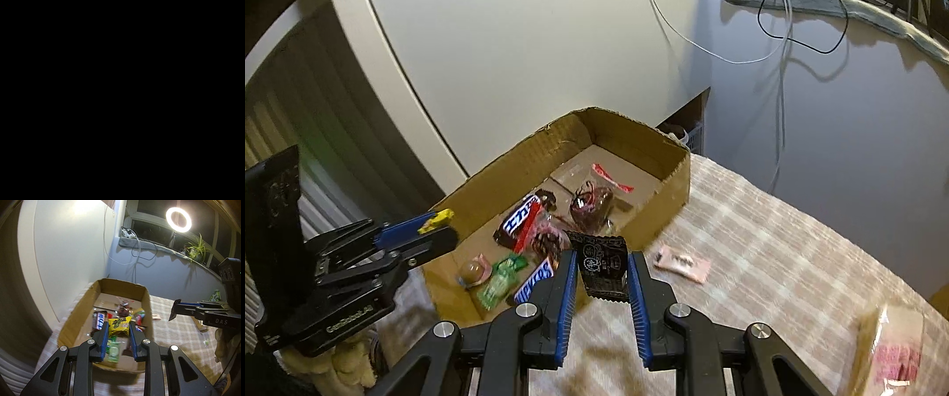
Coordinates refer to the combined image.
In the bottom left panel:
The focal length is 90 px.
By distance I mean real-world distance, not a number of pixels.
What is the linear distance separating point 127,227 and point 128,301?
1.259 metres

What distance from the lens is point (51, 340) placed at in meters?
0.176

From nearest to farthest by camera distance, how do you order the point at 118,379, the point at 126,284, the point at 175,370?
the point at 175,370 < the point at 118,379 < the point at 126,284

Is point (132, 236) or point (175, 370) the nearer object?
point (175, 370)

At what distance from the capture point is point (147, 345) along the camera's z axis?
0.071 meters

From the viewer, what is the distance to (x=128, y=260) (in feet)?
2.221

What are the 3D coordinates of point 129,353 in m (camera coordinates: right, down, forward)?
(0.024, 0.118, 0.183)

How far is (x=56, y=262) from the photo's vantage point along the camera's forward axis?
17.7cm

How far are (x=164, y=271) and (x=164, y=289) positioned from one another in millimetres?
177

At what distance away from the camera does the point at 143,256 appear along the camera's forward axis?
635mm

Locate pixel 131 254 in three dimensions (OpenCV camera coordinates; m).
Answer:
(0.094, -0.351, 0.646)

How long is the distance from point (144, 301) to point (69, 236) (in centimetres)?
29.9

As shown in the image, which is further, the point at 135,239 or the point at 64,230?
the point at 135,239

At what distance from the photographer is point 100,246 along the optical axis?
0.420 m

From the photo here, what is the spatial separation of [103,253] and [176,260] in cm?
56.3

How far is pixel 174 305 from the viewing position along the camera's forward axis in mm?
151

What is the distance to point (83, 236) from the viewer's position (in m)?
0.244
